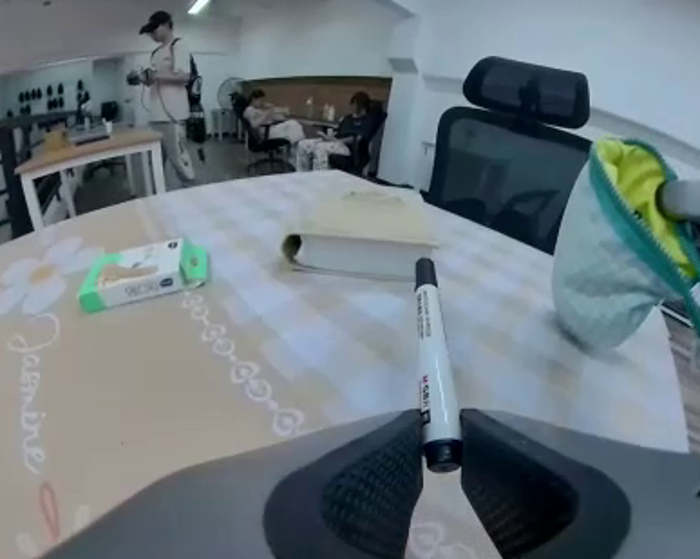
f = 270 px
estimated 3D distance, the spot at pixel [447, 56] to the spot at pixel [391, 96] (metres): 0.898
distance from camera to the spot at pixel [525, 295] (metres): 0.280
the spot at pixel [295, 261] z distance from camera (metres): 0.306
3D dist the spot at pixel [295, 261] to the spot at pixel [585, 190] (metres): 0.277
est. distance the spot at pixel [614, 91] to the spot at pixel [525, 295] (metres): 2.937
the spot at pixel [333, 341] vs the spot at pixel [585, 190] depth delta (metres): 0.085
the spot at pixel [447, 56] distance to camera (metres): 2.513
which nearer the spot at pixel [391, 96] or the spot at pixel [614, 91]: spot at pixel [614, 91]
